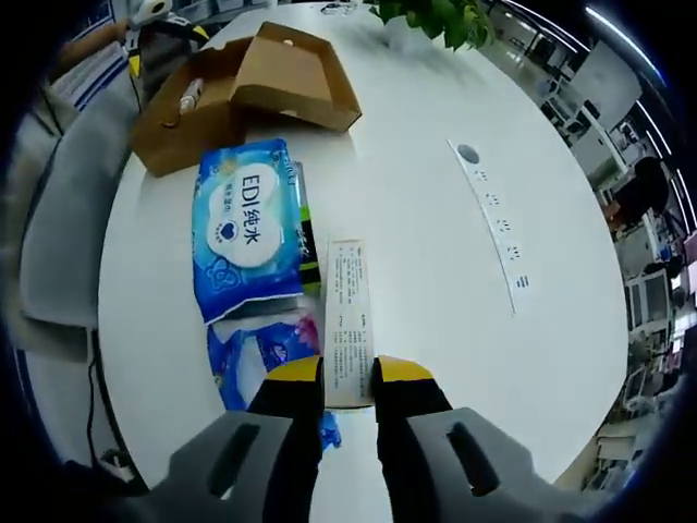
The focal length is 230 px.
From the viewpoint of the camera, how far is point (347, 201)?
0.251m

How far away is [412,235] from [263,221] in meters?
0.155

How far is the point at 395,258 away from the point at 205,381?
0.238m

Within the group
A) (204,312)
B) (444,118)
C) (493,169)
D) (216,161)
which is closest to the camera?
(204,312)

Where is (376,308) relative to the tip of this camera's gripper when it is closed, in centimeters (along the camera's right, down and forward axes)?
(1.5, -0.6, 8.9)

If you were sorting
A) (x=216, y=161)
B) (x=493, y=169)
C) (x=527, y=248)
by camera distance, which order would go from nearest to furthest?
(x=216, y=161) < (x=527, y=248) < (x=493, y=169)

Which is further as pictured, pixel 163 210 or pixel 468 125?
pixel 468 125

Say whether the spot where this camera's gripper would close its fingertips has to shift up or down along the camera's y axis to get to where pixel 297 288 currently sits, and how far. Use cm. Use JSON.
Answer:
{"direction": "up", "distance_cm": 3.1}

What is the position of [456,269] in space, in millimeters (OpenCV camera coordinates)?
(121, 14, 239)

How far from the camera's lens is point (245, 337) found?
0.481 feet

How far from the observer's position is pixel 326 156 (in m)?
0.270

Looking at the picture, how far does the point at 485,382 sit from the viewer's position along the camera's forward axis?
20.0cm

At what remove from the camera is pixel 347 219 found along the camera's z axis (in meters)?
0.244

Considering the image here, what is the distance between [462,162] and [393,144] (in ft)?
0.360

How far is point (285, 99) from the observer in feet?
0.642

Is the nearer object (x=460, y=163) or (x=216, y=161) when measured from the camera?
(x=216, y=161)

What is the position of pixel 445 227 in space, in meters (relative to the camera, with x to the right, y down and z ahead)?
(0.115, -0.036, 0.255)

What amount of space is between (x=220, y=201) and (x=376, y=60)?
0.493 meters

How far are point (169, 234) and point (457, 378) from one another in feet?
1.214

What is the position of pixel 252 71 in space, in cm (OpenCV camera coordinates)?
(-13.3, -25.5, 21.5)

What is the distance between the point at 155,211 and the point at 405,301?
33.4cm

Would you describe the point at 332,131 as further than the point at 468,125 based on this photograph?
No

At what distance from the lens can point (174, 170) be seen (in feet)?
0.787

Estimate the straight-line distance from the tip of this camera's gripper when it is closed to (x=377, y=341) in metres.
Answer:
0.084

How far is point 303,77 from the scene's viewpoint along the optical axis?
283 millimetres

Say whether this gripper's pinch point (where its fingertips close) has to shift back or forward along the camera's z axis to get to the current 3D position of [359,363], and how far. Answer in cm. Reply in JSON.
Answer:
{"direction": "back", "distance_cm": 2.1}

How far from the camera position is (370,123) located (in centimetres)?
30.0
